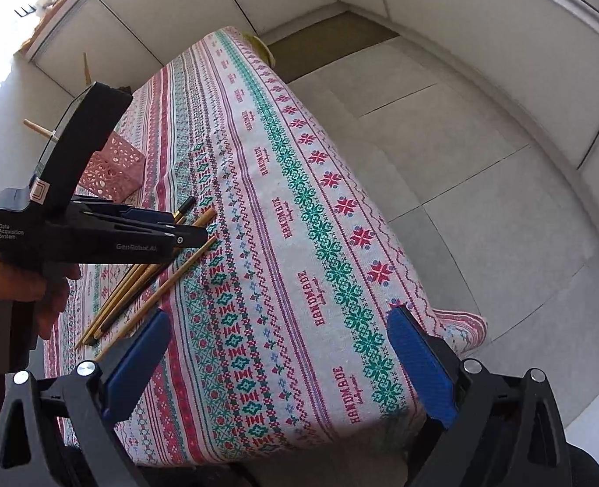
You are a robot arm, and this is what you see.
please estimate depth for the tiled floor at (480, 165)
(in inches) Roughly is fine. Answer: Maybe 19 inches.
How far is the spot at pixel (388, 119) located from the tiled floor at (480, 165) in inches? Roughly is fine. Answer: Estimated: 10 inches.
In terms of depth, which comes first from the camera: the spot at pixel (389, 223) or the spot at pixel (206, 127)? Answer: The spot at pixel (206, 127) is nearer the lens.
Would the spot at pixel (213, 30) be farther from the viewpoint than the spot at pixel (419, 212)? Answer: yes
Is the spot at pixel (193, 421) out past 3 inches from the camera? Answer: yes
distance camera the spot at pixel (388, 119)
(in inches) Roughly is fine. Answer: 24 inches or so.
